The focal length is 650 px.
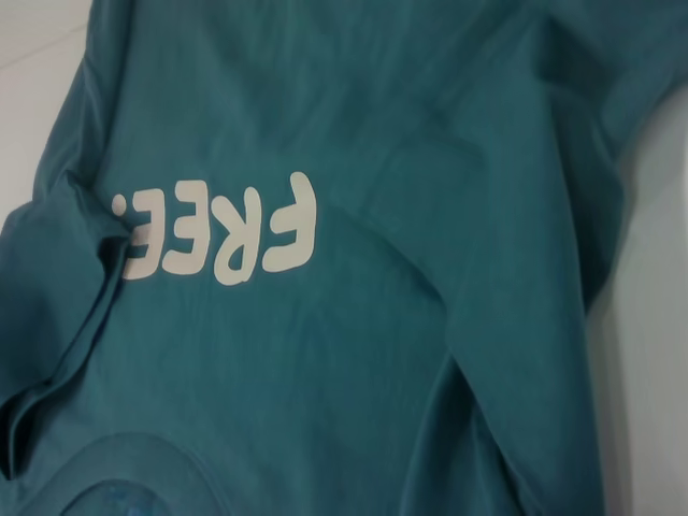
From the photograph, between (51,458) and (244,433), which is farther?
(51,458)

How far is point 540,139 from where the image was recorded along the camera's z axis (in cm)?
24.9

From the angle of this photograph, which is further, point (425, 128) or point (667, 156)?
point (425, 128)

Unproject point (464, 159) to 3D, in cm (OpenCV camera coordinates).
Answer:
(4.7, -4.1, 27.0)

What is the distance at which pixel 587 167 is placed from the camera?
23.6cm

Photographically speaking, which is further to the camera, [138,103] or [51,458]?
[138,103]

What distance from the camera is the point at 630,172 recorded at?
0.765 feet

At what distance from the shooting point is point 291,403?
287 mm

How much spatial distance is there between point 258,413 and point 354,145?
132 millimetres

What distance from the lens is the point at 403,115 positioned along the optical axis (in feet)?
0.977

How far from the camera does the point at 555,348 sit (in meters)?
0.216

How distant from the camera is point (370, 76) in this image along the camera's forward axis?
31.9 centimetres

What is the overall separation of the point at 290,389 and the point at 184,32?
274 mm

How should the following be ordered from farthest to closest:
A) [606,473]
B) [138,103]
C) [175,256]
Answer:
1. [138,103]
2. [175,256]
3. [606,473]

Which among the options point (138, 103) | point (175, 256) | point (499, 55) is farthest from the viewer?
point (138, 103)

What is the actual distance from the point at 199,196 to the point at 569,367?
0.237 meters

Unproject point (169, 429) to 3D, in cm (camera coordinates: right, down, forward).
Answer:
(-9.1, 8.5, 32.9)

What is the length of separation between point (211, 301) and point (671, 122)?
22.7 centimetres

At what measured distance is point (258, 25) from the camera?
39.3 cm

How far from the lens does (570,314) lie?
0.717ft

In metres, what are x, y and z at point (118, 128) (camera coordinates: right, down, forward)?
(-0.160, -0.091, 0.453)

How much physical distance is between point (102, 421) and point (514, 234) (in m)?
0.252

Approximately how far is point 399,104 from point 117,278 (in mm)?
206
